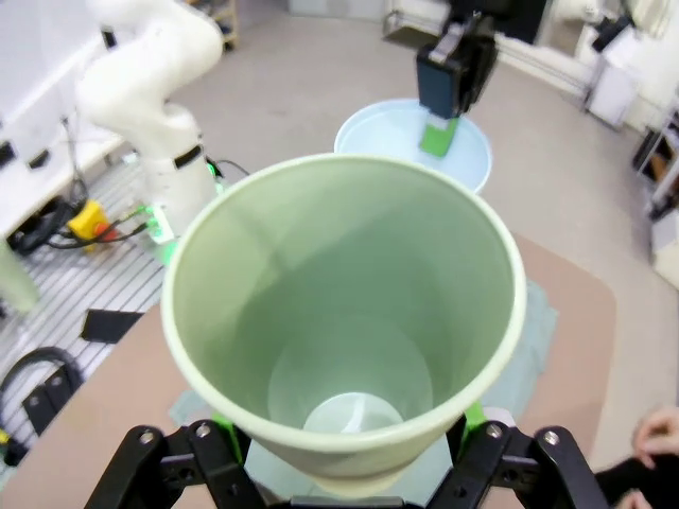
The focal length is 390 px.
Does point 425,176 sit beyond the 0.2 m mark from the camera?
No
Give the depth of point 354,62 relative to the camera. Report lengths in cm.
The camera is 281 cm from point 354,62.
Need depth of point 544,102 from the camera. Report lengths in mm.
Roughly 2759 mm from the viewpoint.
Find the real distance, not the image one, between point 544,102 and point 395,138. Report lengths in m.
Somewhere around 3.22 m.
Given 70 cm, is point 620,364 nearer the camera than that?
No
